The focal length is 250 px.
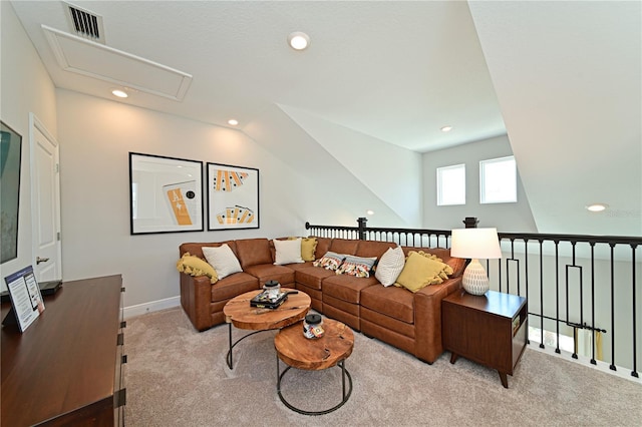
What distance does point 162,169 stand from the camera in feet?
10.9

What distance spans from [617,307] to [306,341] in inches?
184

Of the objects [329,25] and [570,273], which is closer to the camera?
[329,25]

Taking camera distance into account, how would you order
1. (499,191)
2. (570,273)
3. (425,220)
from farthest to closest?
1. (425,220)
2. (499,191)
3. (570,273)

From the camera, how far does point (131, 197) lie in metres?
3.11

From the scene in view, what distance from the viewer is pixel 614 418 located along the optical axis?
4.88 feet

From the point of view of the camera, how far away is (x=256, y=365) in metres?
2.07

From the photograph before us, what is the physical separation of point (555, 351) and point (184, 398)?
3.03 metres

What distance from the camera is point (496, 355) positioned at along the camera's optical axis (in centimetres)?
179

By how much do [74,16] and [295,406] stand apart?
3.15 meters

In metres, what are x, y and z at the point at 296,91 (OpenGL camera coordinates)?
(-0.28, 1.39, -2.81)

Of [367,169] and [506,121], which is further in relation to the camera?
[367,169]

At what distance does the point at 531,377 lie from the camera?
72.9 inches

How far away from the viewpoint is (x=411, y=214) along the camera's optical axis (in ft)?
17.4

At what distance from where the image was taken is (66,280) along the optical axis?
2689 millimetres

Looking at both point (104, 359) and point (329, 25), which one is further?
point (329, 25)

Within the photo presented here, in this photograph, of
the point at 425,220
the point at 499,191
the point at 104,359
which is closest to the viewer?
the point at 104,359

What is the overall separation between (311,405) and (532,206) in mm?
3632

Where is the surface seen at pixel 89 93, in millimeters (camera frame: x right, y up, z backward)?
(-2659, 1378, -2824)

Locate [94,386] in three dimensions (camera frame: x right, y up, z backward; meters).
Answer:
(-0.67, -0.51, -0.73)

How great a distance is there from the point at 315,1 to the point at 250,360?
280 cm

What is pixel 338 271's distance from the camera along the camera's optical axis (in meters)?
3.17

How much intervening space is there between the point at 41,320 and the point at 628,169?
14.6 feet
